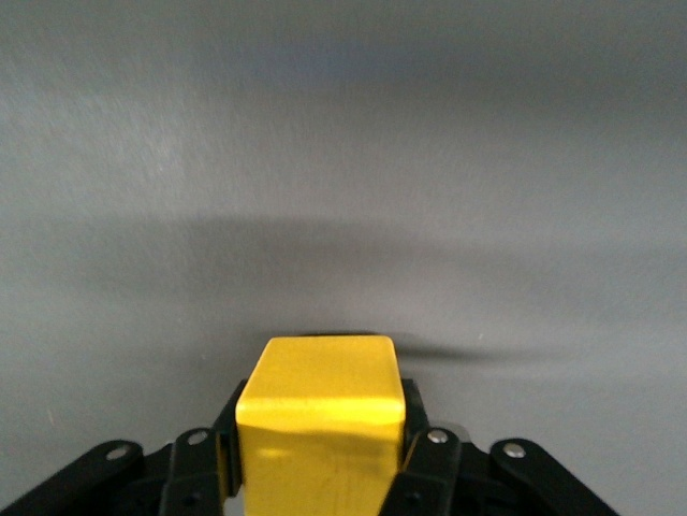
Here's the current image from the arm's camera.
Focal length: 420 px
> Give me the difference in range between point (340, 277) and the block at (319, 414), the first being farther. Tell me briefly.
Just about 5.7 cm.
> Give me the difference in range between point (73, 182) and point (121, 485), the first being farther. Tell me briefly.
Just about 6.9 cm.
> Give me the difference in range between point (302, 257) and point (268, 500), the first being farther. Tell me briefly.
Just about 5.1 cm.
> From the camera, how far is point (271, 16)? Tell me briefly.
Around 15.9 cm.
